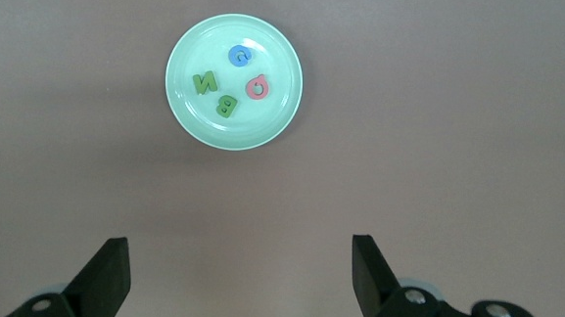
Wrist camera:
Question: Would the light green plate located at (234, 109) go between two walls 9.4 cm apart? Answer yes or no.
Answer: no

